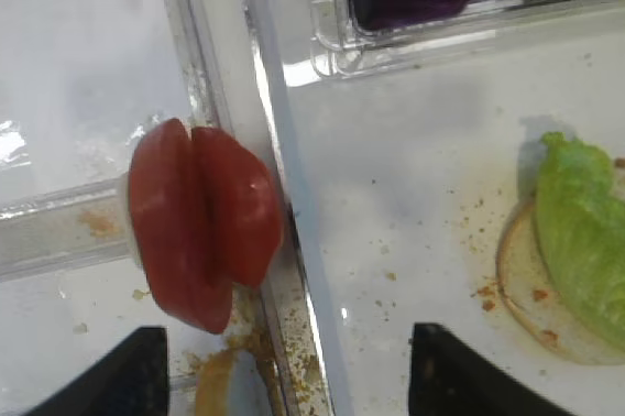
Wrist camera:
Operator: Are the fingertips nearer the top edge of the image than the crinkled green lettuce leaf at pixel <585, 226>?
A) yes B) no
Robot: B
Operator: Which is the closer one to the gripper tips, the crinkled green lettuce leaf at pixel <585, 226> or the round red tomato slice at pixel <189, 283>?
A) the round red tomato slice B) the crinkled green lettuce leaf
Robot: A
